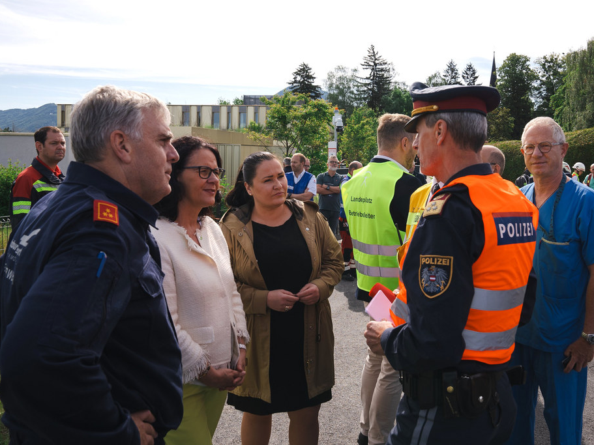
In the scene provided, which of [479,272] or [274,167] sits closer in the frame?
[479,272]

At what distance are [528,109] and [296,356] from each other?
65.2 meters

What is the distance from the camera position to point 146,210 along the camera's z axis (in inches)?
64.8

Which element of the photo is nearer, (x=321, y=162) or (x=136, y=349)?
(x=136, y=349)

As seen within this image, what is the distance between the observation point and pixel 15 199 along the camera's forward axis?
5.35 meters

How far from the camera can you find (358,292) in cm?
400

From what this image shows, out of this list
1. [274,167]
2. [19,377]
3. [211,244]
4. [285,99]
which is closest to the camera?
[19,377]

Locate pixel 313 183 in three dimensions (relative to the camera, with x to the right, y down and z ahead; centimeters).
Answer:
(38, -87, 1080)

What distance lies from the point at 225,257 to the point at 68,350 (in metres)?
1.61

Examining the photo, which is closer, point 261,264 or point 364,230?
point 261,264

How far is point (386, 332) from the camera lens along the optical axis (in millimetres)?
2198

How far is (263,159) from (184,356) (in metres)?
1.51

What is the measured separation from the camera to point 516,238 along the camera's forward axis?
2007 mm

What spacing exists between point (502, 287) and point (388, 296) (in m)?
0.77

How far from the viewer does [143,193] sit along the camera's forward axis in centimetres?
173

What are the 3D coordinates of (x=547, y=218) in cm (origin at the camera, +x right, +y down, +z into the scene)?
(165, -3, 322)

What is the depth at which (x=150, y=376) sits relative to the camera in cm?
159

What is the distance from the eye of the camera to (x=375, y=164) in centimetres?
386

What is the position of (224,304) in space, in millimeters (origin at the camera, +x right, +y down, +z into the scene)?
(-395, 448, 2654)

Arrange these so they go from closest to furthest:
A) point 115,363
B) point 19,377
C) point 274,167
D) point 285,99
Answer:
1. point 19,377
2. point 115,363
3. point 274,167
4. point 285,99

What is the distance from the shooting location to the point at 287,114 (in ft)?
95.7

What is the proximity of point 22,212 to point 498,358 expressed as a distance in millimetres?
5150

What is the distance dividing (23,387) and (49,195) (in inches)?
26.9
